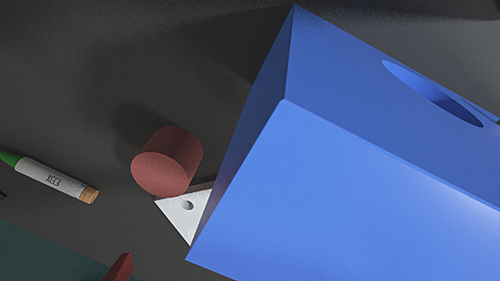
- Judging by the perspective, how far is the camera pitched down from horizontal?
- 55°.
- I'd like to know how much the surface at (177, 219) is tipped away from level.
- 0°.
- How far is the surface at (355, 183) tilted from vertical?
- 90°.
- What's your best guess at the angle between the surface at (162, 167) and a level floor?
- 0°.
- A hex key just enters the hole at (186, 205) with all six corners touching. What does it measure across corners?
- 0.5 inches.
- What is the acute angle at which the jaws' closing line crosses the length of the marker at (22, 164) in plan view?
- 29°.
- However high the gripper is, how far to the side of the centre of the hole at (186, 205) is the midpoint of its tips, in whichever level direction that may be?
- 3.5 inches.
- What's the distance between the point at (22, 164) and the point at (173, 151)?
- 7.0 inches.
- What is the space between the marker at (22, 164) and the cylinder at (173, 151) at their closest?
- 3.6 inches.
